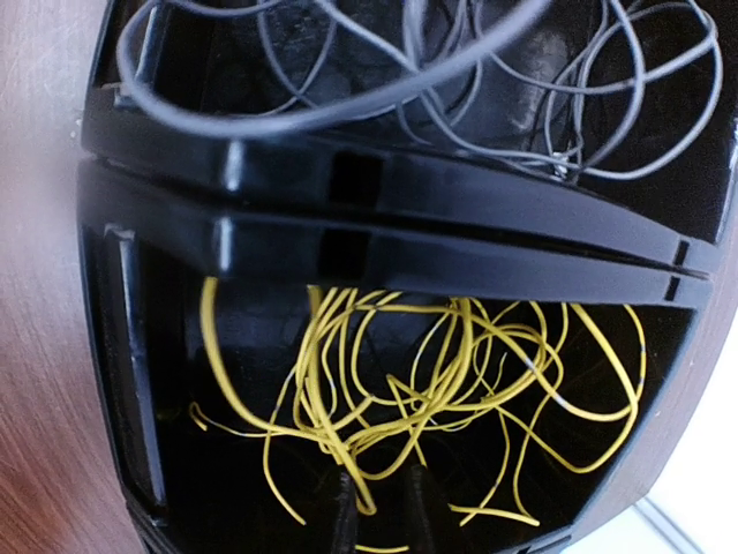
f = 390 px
- Find which of the spot at (x=520, y=372) and the black tray at (x=444, y=257) lies farther from the camera.
- the spot at (x=520, y=372)
- Work out how far the spot at (x=502, y=143) is from the camera's viewpoint.
- 13.9 cm
- How much more distant than the spot at (x=129, y=182) is the spot at (x=644, y=508)?
- 37.2 cm
- What is the depth value of the spot at (x=57, y=328)?
- 11.0 cm
